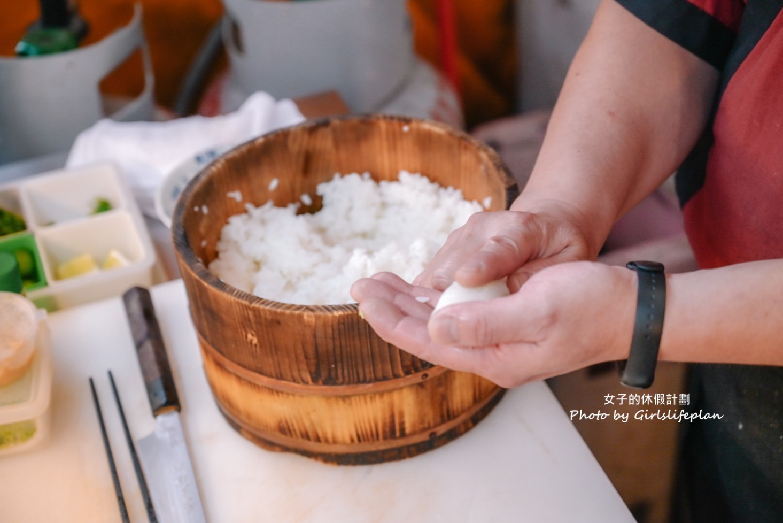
deeper of the white cloth and the wooden rice tub:
the white cloth
deeper of the point at (296,60) and the black knife handle:
the point at (296,60)
deeper of the point at (694,221) and the black fitness tracker:
the point at (694,221)
